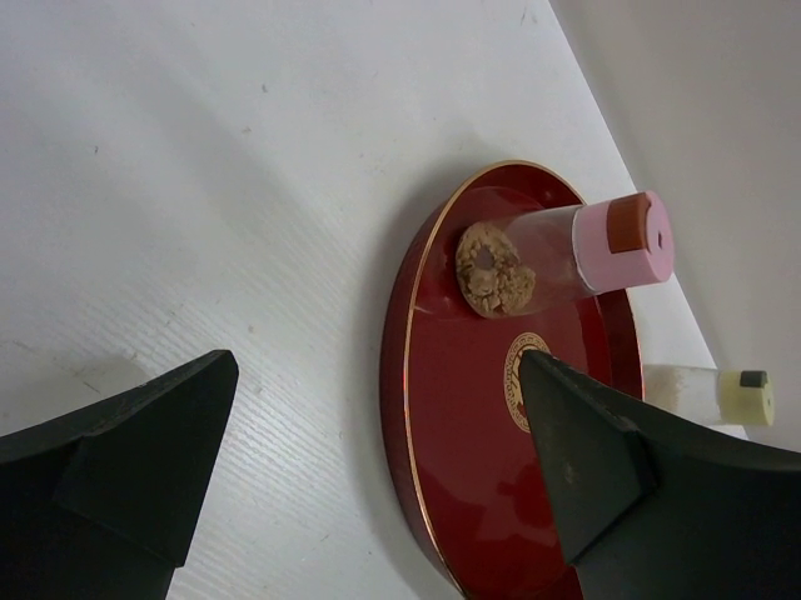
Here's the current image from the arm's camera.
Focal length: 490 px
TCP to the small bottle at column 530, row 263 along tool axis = 0.108 m
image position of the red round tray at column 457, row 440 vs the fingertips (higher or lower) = lower
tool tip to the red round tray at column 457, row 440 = 0.151 m
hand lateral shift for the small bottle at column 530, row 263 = right 0.082 m
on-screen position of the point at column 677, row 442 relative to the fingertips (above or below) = below
